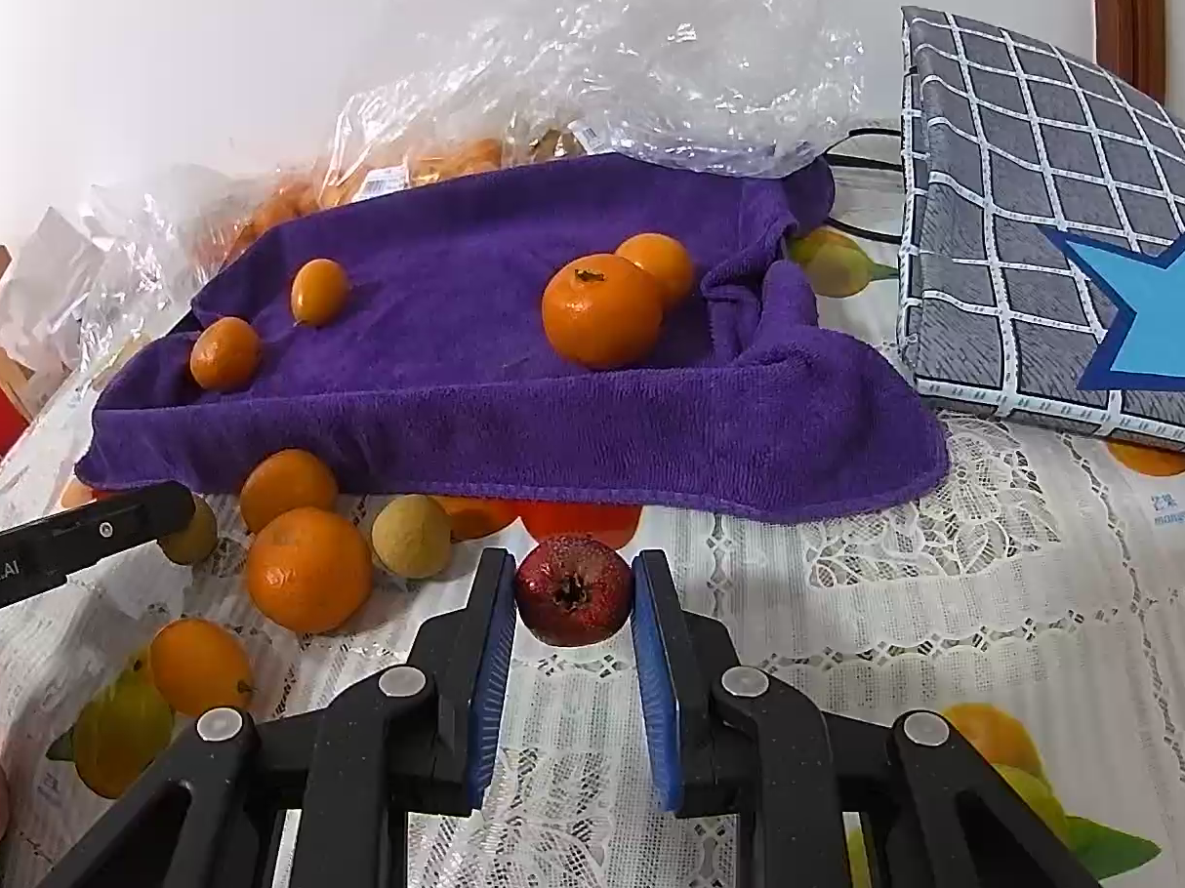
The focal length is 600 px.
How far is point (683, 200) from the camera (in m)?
0.293
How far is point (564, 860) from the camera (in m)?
0.105
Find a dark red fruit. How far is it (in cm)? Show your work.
Position in the image: (574, 590)
Edge pixels: (569, 533), (579, 646)
Size in pixels = √((579 − 569)² + (646 − 533)²) = 113 px
Real size ≈ 2.3 cm
Depth = focal length × real size / size in pixels = 600 × 2.3 / 113 = 12.2 cm
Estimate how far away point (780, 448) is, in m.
0.152
